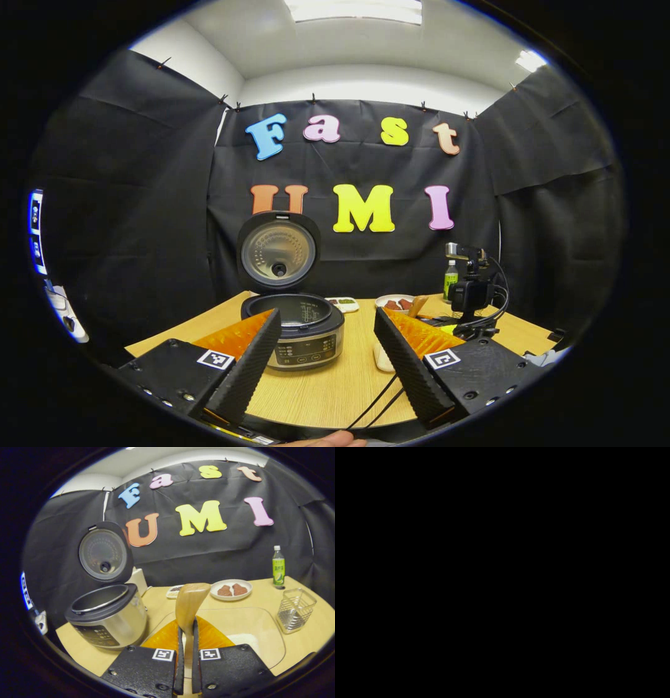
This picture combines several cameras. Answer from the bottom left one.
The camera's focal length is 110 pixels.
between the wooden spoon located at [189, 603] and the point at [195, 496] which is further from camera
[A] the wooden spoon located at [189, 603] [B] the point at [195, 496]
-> B
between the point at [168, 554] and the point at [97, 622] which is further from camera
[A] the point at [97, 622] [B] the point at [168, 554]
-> B
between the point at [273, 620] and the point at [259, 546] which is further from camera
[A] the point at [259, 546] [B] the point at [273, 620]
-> A
